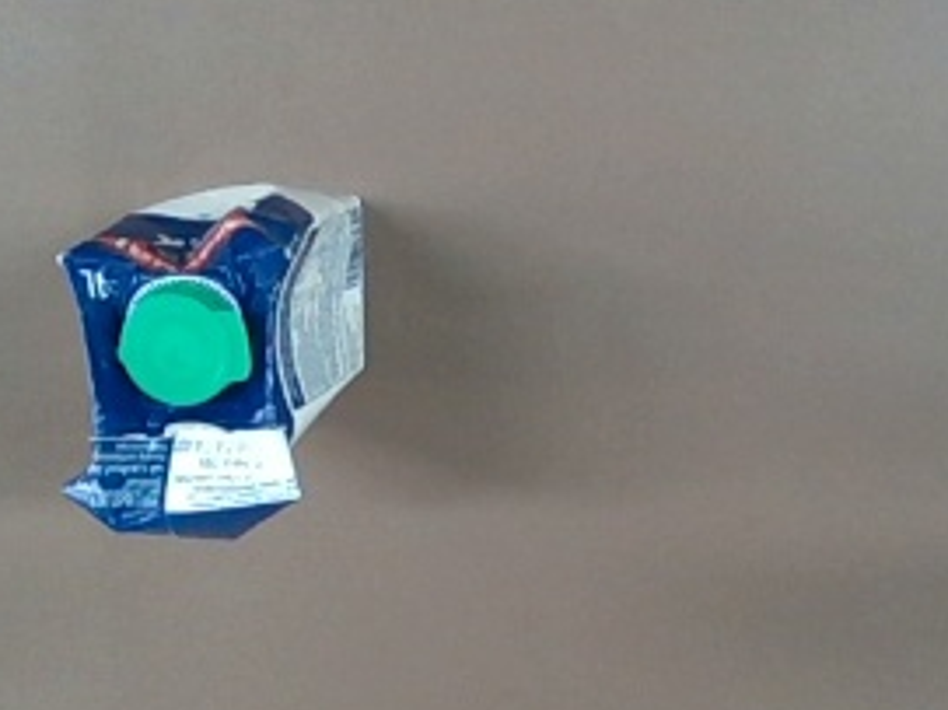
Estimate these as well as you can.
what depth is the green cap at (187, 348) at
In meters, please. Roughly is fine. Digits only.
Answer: 0.35
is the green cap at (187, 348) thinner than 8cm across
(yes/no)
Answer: Yes.
